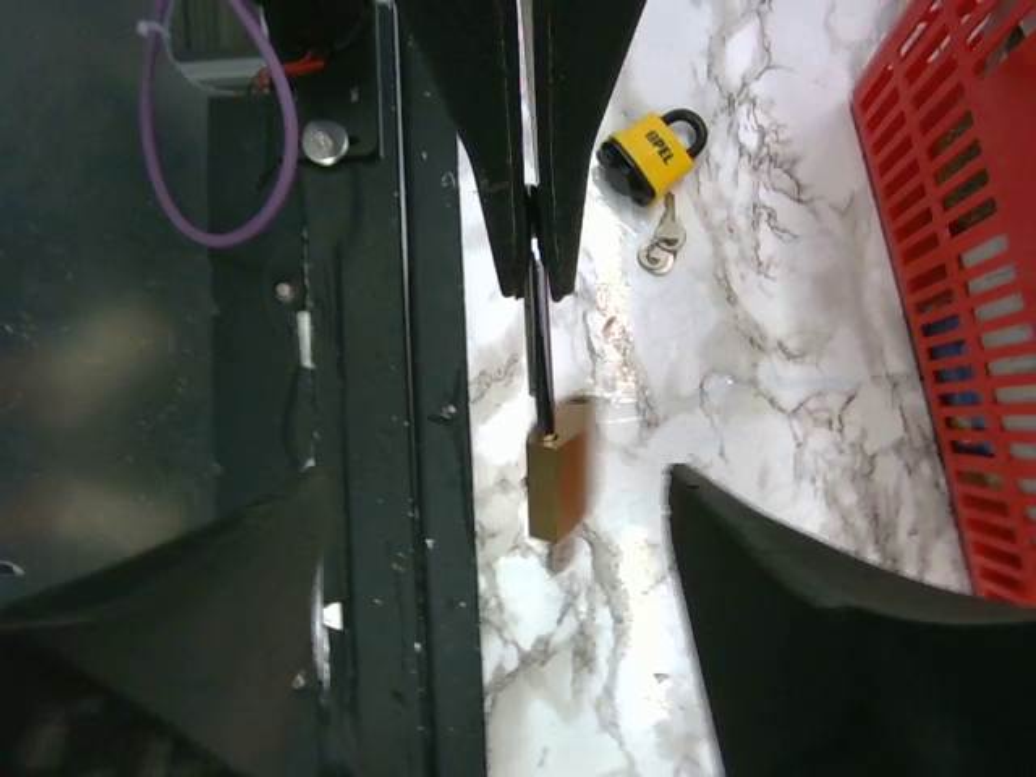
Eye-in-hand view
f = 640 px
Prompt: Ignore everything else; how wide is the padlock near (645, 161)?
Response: 4 cm

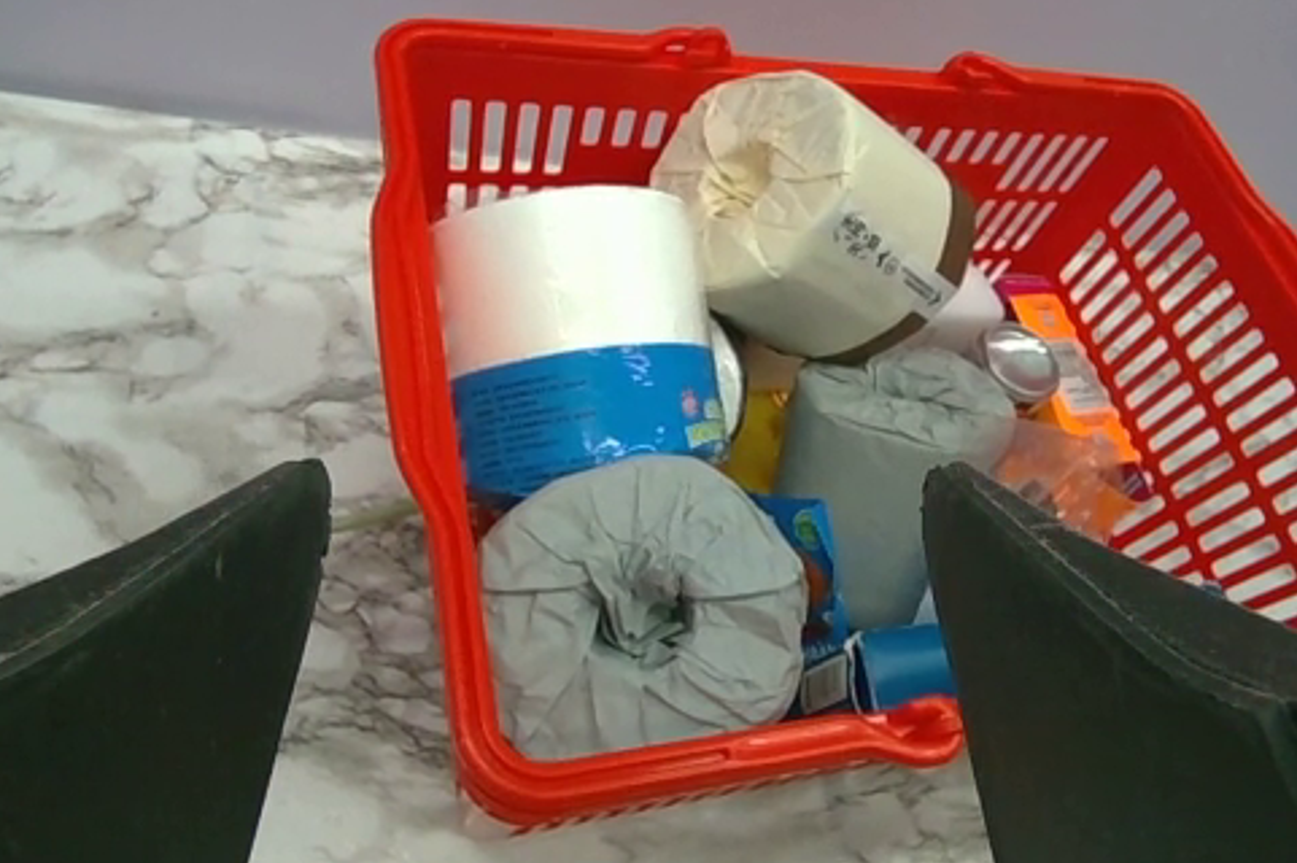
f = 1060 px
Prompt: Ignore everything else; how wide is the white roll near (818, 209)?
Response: 15 cm

